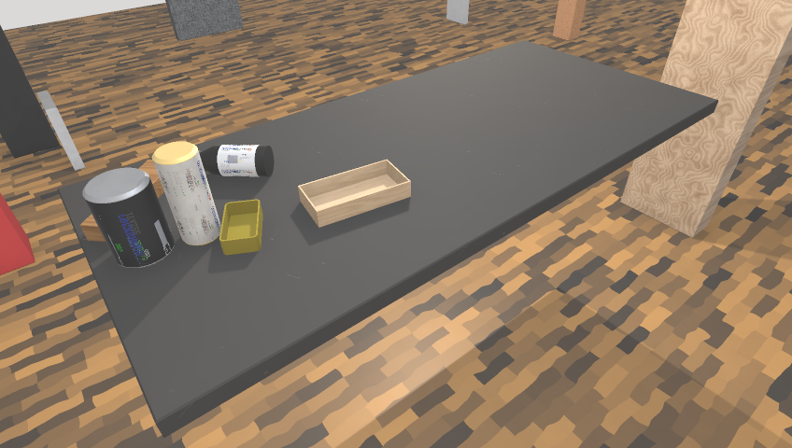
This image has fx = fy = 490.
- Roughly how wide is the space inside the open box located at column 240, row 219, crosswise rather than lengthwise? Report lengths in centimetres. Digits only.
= 4.4
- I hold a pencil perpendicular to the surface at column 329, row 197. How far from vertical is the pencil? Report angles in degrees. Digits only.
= 1
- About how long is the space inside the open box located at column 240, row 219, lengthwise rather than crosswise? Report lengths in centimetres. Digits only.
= 8.3
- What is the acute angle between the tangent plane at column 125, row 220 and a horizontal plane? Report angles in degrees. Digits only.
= 90
